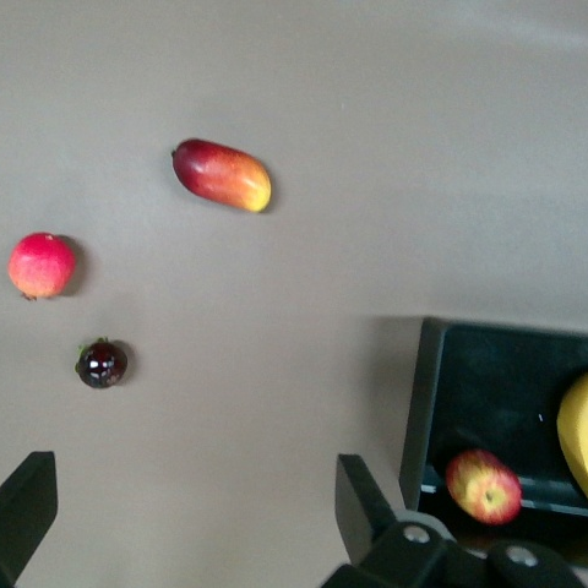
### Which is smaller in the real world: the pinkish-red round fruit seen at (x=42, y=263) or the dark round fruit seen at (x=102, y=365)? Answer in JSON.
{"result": "dark round fruit"}

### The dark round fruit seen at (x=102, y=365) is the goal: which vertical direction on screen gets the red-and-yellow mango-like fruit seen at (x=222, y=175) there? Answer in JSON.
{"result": "down"}

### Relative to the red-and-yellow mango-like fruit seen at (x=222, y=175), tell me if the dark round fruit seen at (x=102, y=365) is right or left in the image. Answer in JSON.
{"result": "left"}

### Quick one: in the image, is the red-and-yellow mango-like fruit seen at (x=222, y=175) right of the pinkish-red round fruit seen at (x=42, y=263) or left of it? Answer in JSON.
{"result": "right"}

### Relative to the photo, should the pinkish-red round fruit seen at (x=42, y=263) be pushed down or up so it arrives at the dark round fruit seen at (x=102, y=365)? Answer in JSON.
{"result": "down"}

